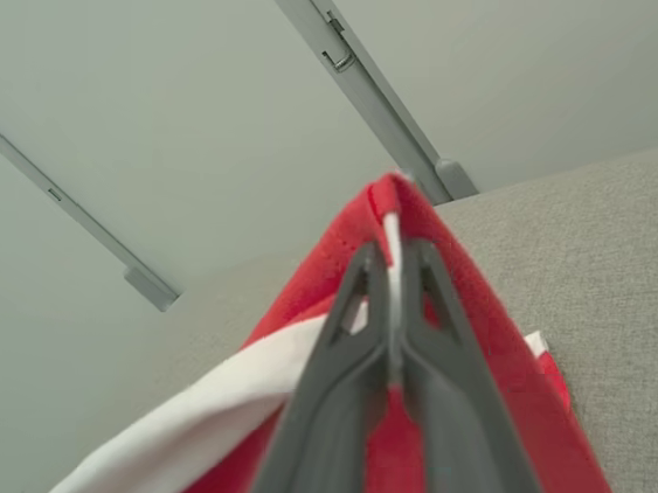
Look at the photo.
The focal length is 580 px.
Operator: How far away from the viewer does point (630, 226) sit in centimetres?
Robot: 29.4
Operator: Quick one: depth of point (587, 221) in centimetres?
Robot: 32.0
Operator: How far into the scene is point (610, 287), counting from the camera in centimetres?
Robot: 27.0
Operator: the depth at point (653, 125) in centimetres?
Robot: 57.9
